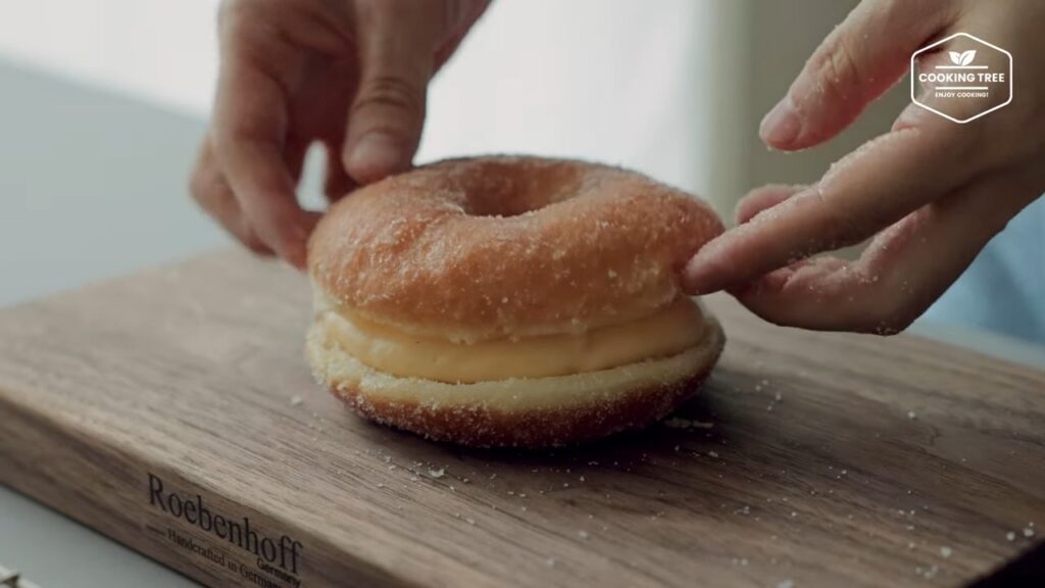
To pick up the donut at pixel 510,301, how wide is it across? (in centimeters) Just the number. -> 8.4
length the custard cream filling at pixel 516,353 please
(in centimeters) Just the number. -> 8.1
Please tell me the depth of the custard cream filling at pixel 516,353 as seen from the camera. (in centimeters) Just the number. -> 42.4
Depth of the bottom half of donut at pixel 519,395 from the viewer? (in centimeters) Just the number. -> 42.2
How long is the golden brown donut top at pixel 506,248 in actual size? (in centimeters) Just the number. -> 9.0
